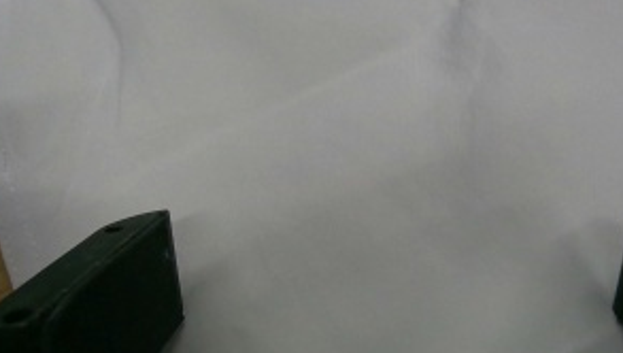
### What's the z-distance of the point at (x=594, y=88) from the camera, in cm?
11.5 cm

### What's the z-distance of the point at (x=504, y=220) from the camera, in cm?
10.1 cm

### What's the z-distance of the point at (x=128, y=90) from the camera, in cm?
12.5 cm

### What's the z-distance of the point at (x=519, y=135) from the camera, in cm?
11.1 cm

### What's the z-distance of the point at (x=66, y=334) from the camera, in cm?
5.9 cm

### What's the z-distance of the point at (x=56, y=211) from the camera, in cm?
11.1 cm

